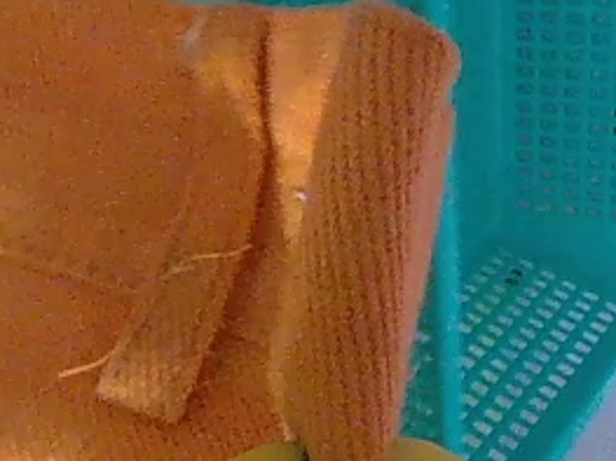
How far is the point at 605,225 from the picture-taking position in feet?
1.745

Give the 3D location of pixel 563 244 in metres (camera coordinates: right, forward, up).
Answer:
(0.151, 0.544, -0.008)

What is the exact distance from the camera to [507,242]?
55.8cm

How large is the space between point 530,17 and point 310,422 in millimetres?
444

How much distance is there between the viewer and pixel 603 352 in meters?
0.490

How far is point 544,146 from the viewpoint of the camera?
1.733 feet

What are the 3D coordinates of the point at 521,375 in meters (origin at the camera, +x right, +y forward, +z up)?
(0.108, 0.471, -0.073)

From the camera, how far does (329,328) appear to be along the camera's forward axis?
89 millimetres

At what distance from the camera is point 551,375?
0.473m

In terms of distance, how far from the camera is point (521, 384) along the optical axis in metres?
0.466

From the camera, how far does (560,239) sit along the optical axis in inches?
21.44

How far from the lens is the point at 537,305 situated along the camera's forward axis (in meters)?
0.516

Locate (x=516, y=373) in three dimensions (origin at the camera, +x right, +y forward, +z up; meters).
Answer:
(0.106, 0.472, -0.072)
